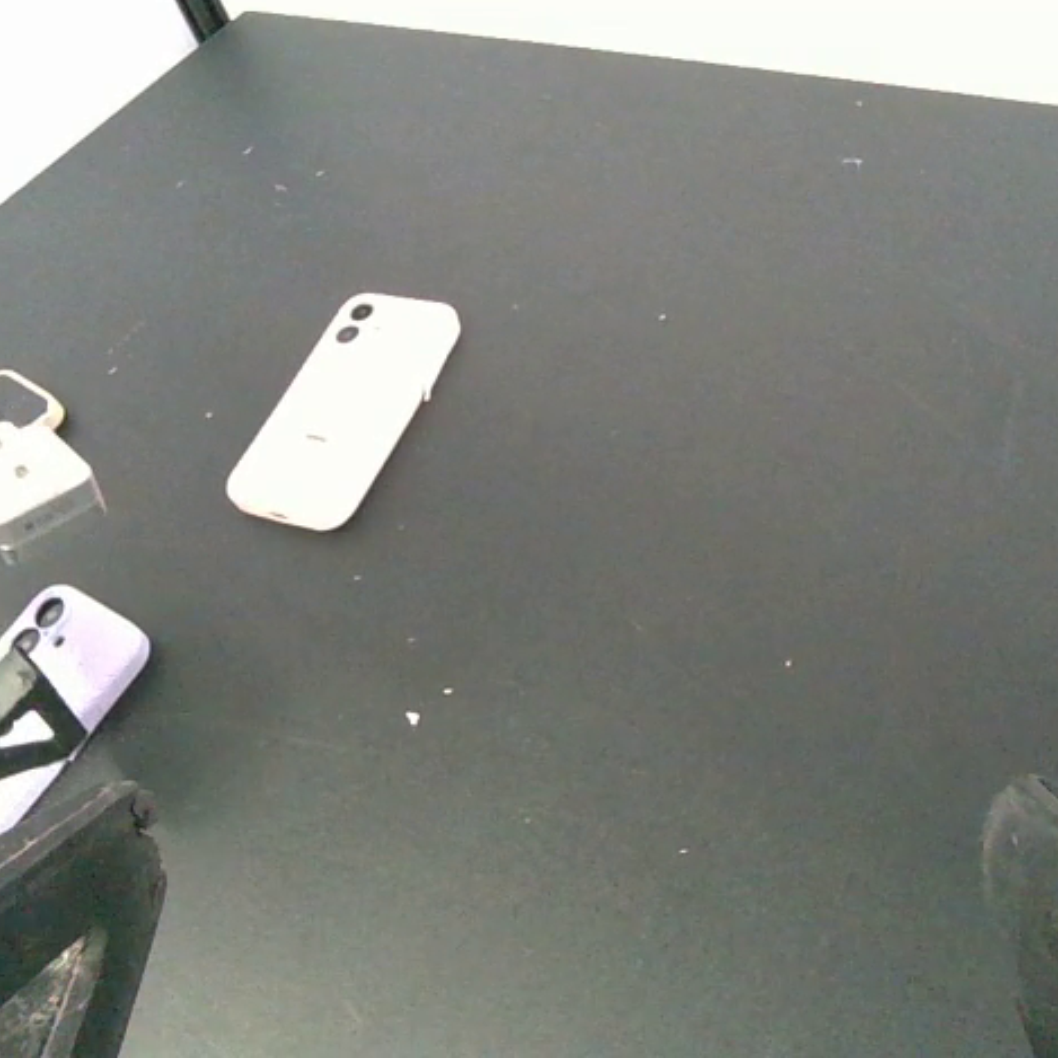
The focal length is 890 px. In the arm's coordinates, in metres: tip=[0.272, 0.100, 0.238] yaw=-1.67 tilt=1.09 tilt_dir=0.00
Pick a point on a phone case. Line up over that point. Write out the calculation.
Phone case: at (332, 431)
Where the gripper would land: (701, 1044)
Error right in the picture ≈ -0.166 m
Error up in the picture ≈ 0.277 m
Picture right, in the arm's axes = (cos(yaw), sin(yaw)) = (cos(-1.67), sin(-1.67)) = (-0.099, -0.995)
Picture up, in the arm's axes = (-sin(yaw), cos(yaw)) = (0.995, -0.099)
Move = error right × picture right + error up × picture up = -0.166 × (-0.099, -0.995) + 0.277 × (0.995, -0.099) = (0.292, 0.138) m
New position = tip + move = (0.272, 0.100) + (0.292, 0.138) = (0.564, 0.238) m
Distance to move = √(0.292² + 0.138²) = 0.323 m
Lined up already (within 0.02 m)? 0.323 ≥ 0.02, so no
